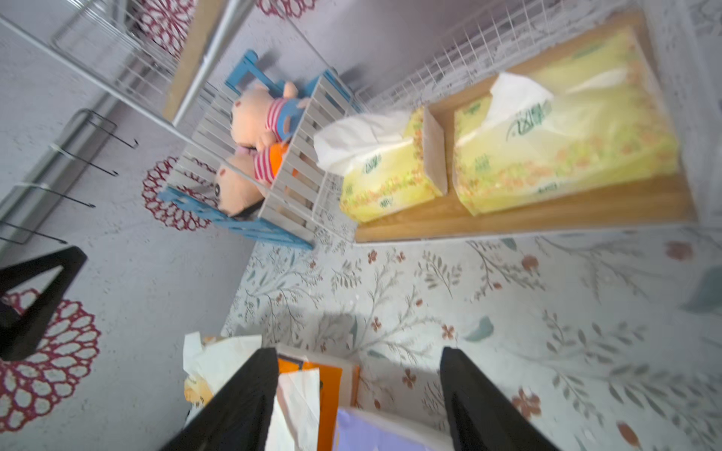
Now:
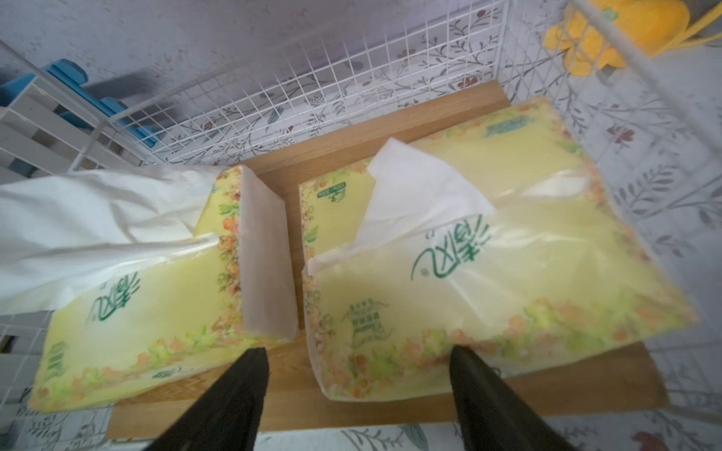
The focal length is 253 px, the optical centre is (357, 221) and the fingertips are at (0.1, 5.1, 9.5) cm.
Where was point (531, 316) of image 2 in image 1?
[572, 149]
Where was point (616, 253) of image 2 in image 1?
[628, 107]
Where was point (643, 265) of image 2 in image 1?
[647, 111]
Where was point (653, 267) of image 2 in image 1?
[656, 111]
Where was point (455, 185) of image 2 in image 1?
[533, 88]
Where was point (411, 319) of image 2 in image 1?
[504, 160]
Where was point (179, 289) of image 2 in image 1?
[397, 159]
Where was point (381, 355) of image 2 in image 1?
[486, 178]
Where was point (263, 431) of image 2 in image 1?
[425, 239]
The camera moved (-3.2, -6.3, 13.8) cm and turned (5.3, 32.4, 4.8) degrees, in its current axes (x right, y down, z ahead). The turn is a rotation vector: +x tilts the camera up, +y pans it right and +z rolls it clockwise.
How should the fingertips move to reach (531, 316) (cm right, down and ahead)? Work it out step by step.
In image 1: (572, 149)
Lens distortion: small
With the camera's turn undone = (572, 149) rotated by (-5.3, -32.4, -4.8) degrees = (387, 179)
Shift in x = 387 - 531 = -144 px
Pixels from centre = 387 - 357 = 30 px
Depth = (focal length * move right - pixels from centre * move ahead) / shift = (253 * (-3.2) - 30 * 13.8) / (-144) = (-809.6 - 414) / (-144) = -1223.6 / (-144) = 8.5 cm
Right of the camera: about 5.9 cm
Down from the camera: about 3.0 cm
Offset = (right, down, depth) - fingertips = (5.9, 3.0, 8.5) - (0.1, 5.1, 9.5) = (5.8, -2.1, -1.0) cm
Is that point where the fingertips would close? no
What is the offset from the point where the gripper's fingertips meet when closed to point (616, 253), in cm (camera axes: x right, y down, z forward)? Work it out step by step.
In image 1: (628, 107)
Lens distortion: small
With the camera's turn undone = (628, 107) rotated by (-5.3, -32.4, -4.8) degrees = (414, 152)
Shift in x = 414 - 616 = -202 px
Pixels from centre = 414 - 357 = 57 px
Depth = (focal length * move right - pixels from centre * move ahead) / shift = (253 * (-3.2) - 57 * 13.8) / (-202) = (-809.6 - 786.6) / (-202) = -1596.2 / (-202) = 7.9 cm
Right of the camera = (x - centre x) * depth / focal length = (616 - 357) * 7.9 / 253 = 8.1 cm
Down from the camera = (y - centre y) * depth / focal length = (253 - 221) * 7.9 / 253 = 1.0 cm
Offset = (right, down, depth) - fingertips = (8.1, 1.0, 7.9) - (0.1, 5.1, 9.5) = (8.0, -4.1, -1.6) cm
Is that point where the fingertips would close? no
